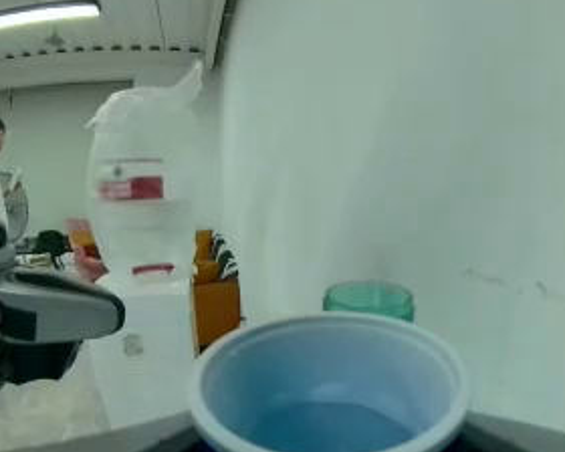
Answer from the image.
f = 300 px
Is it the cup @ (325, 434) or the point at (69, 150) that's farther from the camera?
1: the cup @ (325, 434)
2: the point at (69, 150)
2
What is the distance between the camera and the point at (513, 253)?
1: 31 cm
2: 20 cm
2
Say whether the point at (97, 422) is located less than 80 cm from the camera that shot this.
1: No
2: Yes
1
